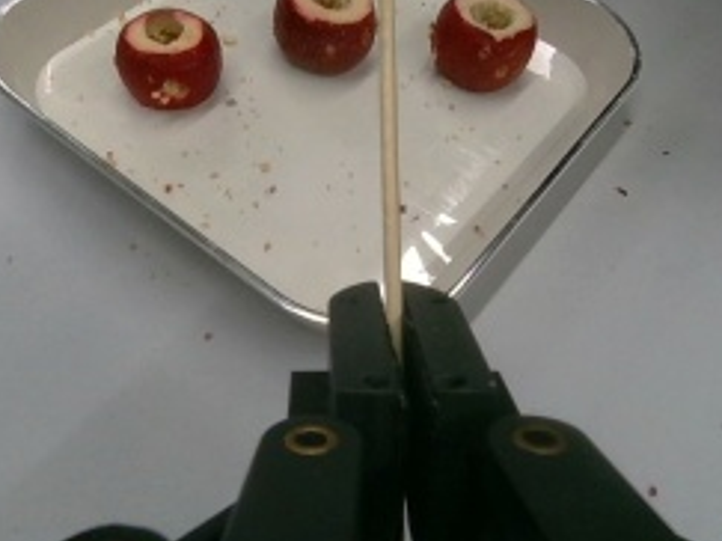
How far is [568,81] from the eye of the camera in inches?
8.44

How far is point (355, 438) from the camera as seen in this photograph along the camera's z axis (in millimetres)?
70

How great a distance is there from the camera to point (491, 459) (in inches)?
2.67

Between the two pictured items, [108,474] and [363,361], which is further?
[108,474]

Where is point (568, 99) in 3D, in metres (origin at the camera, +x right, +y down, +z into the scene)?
(0.065, -0.054, 0.210)

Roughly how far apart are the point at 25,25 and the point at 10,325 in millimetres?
92

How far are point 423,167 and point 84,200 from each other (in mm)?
93

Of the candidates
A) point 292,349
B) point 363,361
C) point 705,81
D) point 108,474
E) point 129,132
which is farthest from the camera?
point 705,81

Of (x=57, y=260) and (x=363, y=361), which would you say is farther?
(x=57, y=260)

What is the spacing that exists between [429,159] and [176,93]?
0.073 metres

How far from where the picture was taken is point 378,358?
0.083 metres

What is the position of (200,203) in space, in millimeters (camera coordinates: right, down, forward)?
(-43, -18, 169)

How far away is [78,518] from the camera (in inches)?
4.97

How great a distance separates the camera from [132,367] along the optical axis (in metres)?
0.145

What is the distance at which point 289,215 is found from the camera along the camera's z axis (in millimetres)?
171

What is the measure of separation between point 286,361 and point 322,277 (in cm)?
2.3

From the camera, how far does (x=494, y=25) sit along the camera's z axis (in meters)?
0.204

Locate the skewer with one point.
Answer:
(384, 167)
